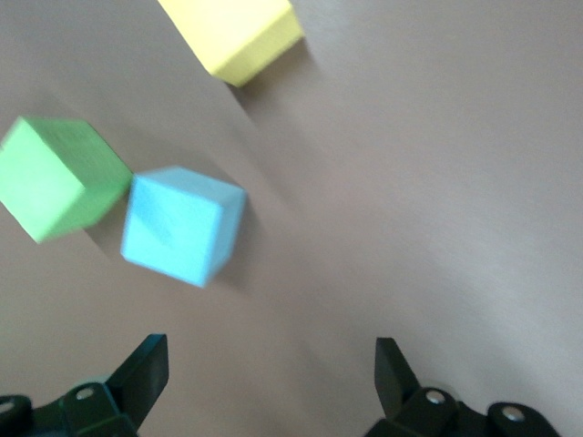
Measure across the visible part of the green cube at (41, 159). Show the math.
Actual size ≈ 9.3 cm
Edges: (12, 125), (96, 221)
Size in pixels = √((96 − 12)² + (221 − 125)²) = 128 px
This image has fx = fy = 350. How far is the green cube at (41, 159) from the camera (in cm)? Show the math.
Depth = focal length × actual size ÷ size in pixels = 350 × 9.3 ÷ 128 = 25.4 cm
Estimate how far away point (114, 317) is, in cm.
32.7
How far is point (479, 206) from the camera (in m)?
0.26
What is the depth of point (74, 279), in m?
0.32
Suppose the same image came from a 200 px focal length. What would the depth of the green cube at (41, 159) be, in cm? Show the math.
Depth = focal length × actual size ÷ size in pixels = 200 × 9.3 ÷ 128 = 14.5 cm
